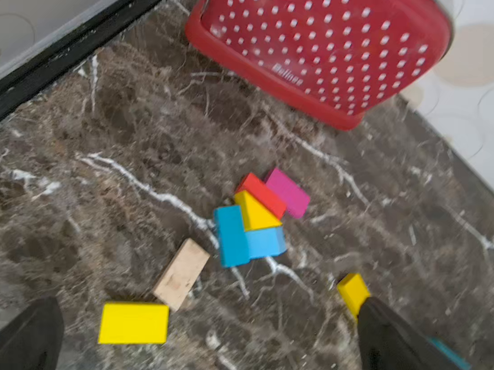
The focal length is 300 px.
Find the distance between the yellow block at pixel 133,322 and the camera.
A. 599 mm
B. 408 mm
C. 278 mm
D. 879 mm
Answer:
C
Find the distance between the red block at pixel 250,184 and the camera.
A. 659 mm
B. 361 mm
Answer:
B
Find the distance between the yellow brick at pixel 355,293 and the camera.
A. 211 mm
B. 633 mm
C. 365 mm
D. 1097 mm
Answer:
C
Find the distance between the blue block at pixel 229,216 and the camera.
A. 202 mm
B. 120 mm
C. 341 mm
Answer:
C
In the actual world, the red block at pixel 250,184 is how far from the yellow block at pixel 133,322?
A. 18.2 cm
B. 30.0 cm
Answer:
A
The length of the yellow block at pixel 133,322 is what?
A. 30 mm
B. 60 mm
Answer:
B
